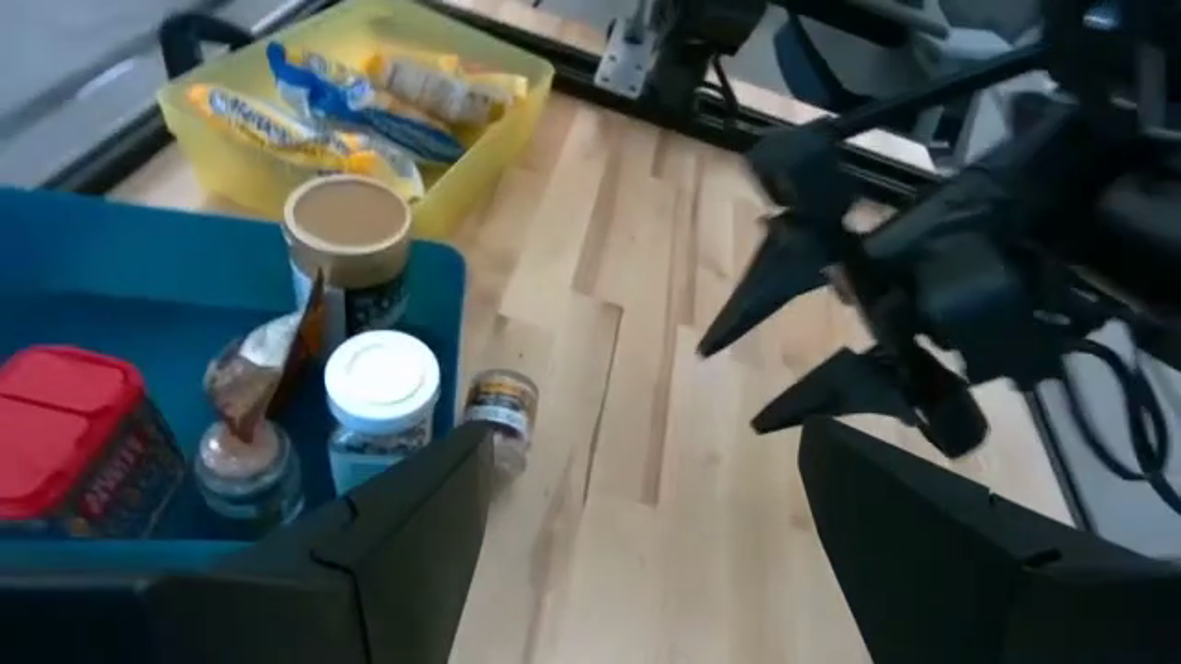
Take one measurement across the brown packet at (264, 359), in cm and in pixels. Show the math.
Real size ≈ 6.9 cm
Endpoints: (218, 415), (322, 292)
Apparent size = sqrt((322 - 218)^2 + (415 - 292)^2) = 161 px
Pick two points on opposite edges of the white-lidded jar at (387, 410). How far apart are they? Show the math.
Real size ≈ 3.8 cm
Endpoints: (332, 413), (432, 408)
Apparent size = sqrt((432 - 332)^2 + (413 - 408)^2) = 100 px
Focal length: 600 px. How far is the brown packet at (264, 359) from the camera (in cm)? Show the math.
Distance = focal length * real size / apparent size = 600 * 6.9 / 161 = 25.7 cm
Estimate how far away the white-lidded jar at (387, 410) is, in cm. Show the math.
Distance = focal length * real size / apparent size = 600 * 3.8 / 100 = 22.8 cm
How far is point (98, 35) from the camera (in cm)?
184.2
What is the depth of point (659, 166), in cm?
59.8
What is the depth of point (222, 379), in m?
0.276
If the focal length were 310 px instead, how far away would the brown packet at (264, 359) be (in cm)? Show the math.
Distance = focal length * real size / apparent size = 310 * 6.9 / 161 = 13.3 cm
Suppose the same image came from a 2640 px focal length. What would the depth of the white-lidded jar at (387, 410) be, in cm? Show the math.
Distance = focal length * real size / apparent size = 2640 * 3.8 / 100 = 100.3 cm
